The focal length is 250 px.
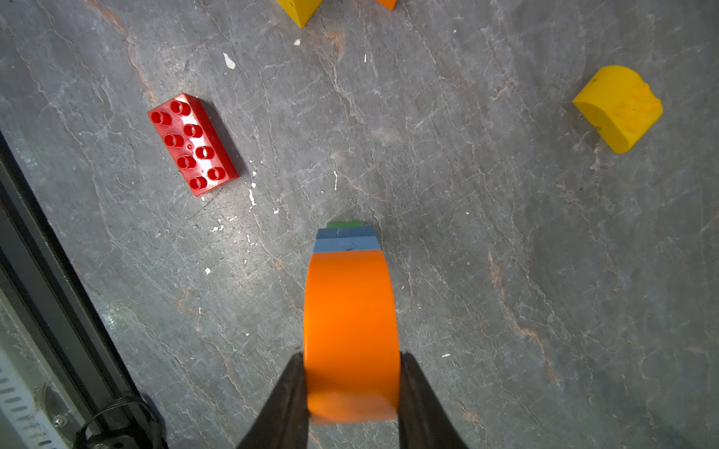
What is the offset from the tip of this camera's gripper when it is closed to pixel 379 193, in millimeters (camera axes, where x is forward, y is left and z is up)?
(126, -24, 76)

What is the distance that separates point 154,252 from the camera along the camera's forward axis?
225 millimetres

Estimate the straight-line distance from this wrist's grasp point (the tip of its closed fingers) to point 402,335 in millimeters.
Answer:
179

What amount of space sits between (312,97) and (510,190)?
0.616ft

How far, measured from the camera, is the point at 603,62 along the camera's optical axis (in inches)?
8.03

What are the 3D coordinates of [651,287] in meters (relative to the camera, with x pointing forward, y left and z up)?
(0.257, -0.307, -0.061)

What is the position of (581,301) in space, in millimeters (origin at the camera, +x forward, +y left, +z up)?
(258, -236, -74)

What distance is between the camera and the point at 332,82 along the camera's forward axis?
199 mm

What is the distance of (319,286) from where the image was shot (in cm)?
9.5

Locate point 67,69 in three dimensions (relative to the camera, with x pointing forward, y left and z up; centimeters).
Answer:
(18.8, 21.3, 10.8)

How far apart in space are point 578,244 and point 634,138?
92mm

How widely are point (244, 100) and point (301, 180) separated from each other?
0.237 ft

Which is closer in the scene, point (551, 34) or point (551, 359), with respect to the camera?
point (551, 34)

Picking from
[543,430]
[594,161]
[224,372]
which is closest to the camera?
[594,161]

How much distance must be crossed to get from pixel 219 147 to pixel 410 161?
15.6 cm

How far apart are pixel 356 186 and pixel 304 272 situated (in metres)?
0.089

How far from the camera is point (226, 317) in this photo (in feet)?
0.799

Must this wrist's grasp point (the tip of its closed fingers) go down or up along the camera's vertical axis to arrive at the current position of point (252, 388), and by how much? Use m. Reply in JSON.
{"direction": "down", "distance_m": 0.111}

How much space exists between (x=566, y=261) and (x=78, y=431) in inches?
20.38

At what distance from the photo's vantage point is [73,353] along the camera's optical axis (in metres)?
0.242

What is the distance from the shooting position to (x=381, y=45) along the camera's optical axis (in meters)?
0.194

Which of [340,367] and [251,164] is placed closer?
[340,367]

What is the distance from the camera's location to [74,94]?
192 mm

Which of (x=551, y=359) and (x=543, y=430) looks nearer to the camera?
(x=551, y=359)

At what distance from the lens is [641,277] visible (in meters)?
0.254

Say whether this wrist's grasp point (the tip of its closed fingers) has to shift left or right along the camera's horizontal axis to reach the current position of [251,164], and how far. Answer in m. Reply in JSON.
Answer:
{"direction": "left", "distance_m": 0.085}

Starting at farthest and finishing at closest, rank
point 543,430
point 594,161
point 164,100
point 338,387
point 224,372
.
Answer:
point 543,430 > point 224,372 > point 594,161 > point 164,100 > point 338,387
